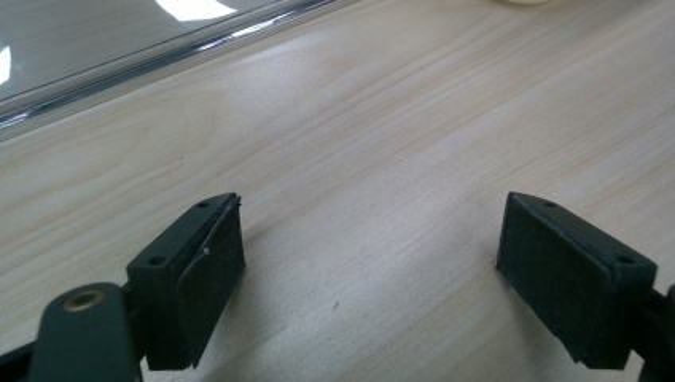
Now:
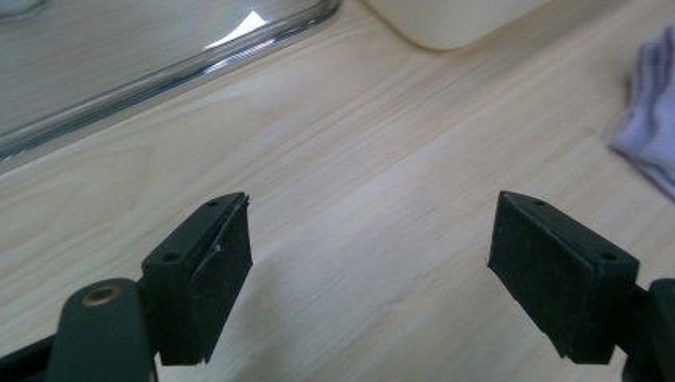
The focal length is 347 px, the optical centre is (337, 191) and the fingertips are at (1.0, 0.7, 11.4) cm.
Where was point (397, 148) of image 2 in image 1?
[484, 99]
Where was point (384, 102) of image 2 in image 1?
[466, 54]
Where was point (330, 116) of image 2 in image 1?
[409, 66]
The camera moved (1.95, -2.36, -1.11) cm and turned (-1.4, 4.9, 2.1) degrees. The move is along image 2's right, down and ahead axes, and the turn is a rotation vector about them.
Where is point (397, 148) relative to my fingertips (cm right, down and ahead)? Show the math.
Match in image 1: (484, 99)
Lens distortion: small
Corrected for the turn = (484, 99) rotated by (1.4, -4.9, -2.1) degrees = (448, 88)
Shift in y = 88 - 148 = -60 px
Pixels from centre = 88 - 191 = -103 px
Depth = (focal length * move down - pixels from centre * move ahead) / shift = (347 * (-2.36) - (-103) * (-1.11)) / (-60) = (-818.92 - 114.33) / (-60) = -933.25 / (-60) = 15.6 cm
Right of the camera = (x - centre x) * depth / focal length = (397 - 337) * 15.6 / 347 = 2.7 cm
Down from the camera = (y - centre y) * depth / focal length = (148 - 191) * 15.6 / 347 = -1.9 cm
Offset = (right, down, depth) - fingertips = (2.7, -1.9, 15.6) - (1.0, 0.7, 11.4) = (1.7, -2.6, 4.2) cm
Between the fingers? no
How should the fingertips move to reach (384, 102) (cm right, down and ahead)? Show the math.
Match in image 1: (466, 54)
Lens distortion: small
Corrected for the turn = (466, 54) rotated by (1.4, -4.9, -2.1) degrees = (429, 44)
Shift in y = 44 - 102 = -58 px
Pixels from centre = 44 - 191 = -147 px
Depth = (focal length * move down - pixels from centre * move ahead) / shift = (347 * (-2.36) - (-147) * (-1.11)) / (-58) = (-818.92 - 163.17) / (-58) = -982.09 / (-58) = 16.9 cm
Right of the camera = (x - centre x) * depth / focal length = (384 - 337) * 16.9 / 347 = 2.3 cm
Down from the camera = (y - centre y) * depth / focal length = (102 - 191) * 16.9 / 347 = -4.3 cm
Offset = (right, down, depth) - fingertips = (2.3, -4.3, 16.9) - (1.0, 0.7, 11.4) = (1.3, -5.0, 5.5) cm
Between the fingers? no
